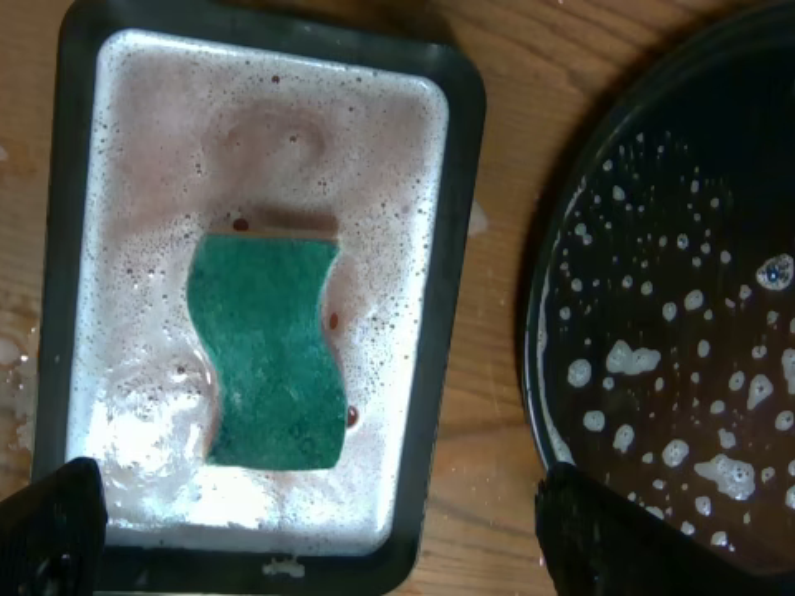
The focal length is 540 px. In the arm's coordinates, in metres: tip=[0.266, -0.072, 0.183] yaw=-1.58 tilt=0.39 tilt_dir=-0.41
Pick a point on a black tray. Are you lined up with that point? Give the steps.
Black tray: pixel (139, 570)
Going straight down, the gripper lands at: (266, 335)
Gap right in the picture ≈ -0.063 m
Gap up in the picture ≈ -0.121 m
Picture right, in the arm's axes = (cos(yaw), sin(yaw)) = (cos(-1.58), sin(-1.58)) = (-0.009, -1.000)
Picture up, in the arm's axes = (-sin(yaw), cos(yaw)) = (1.000, -0.009)
Move = gap right × picture right + gap up × picture up = -0.063 × (-0.009, -1.000) + (-0.121) × (1.000, -0.009) = (-0.120, 0.064) m
New position = tip + move = (0.266, -0.072) + (-0.120, 0.064) = (0.146, -0.008) m
Length of the move = √((-0.120)² + 0.064²) = 0.136 m
Lined up (within 0.02 m)? 0.136 ≥ 0.02, so no
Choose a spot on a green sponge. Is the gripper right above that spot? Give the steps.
Green sponge: pixel (257, 275)
Going straight down, the gripper lands at: (266, 335)
Gap right in the picture ≈ -0.004 m
Gap up in the picture ≈ 0.028 m
Picture right, in the arm's axes = (cos(yaw), sin(yaw)) = (cos(-1.58), sin(-1.58)) = (-0.009, -1.000)
Picture up, in the arm's axes = (-sin(yaw), cos(yaw)) = (1.000, -0.009)
Move = gap right × picture right + gap up × picture up = -0.004 × (-0.009, -1.000) + 0.028 × (1.000, -0.009) = (0.028, 0.004) m
New position = tip + move = (0.266, -0.072) + (0.028, 0.004) = (0.294, -0.068) m
Length of the move = √(0.028² + 0.004²) = 0.028 m
Lined up (within 0.02 m)? 0.028 ≥ 0.02, so no
